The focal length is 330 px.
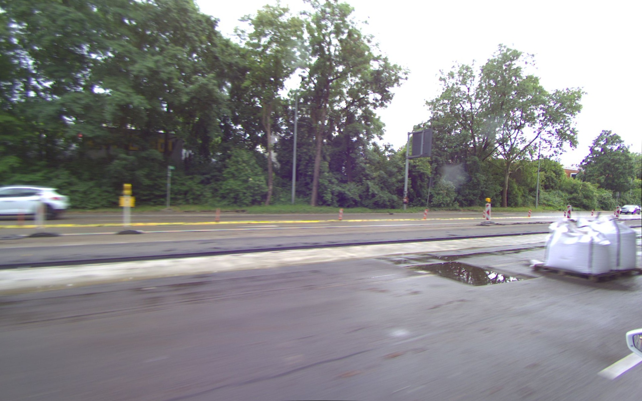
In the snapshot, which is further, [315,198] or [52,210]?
[315,198]

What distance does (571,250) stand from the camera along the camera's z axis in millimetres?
6941

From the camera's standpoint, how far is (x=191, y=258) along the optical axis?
750cm

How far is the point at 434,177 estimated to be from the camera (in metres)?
37.1

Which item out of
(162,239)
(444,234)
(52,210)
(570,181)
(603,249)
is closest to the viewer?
(603,249)

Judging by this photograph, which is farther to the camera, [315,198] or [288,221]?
[315,198]

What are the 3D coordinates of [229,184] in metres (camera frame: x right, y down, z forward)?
(-6.86, -1.30, 24.05)

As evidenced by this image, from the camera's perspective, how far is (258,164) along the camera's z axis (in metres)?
25.8

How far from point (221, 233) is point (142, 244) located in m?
2.84

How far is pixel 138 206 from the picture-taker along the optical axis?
67.9ft

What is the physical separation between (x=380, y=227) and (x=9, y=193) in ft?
55.1

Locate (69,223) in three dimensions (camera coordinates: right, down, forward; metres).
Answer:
(-9.61, 0.74, 12.45)

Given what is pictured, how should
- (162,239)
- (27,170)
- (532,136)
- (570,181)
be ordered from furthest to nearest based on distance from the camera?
(570,181) → (532,136) → (27,170) → (162,239)

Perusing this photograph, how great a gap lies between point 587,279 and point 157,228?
1260 centimetres

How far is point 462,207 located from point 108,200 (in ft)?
110

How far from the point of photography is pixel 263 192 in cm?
2861

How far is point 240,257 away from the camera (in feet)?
26.1

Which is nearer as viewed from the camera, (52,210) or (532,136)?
(52,210)

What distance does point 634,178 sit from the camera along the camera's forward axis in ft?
224

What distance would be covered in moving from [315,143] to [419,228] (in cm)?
1493

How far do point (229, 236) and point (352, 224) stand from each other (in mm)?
6790

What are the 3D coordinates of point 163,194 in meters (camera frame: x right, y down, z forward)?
(-11.09, -0.52, 22.77)

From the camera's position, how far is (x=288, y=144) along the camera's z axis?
1167 inches
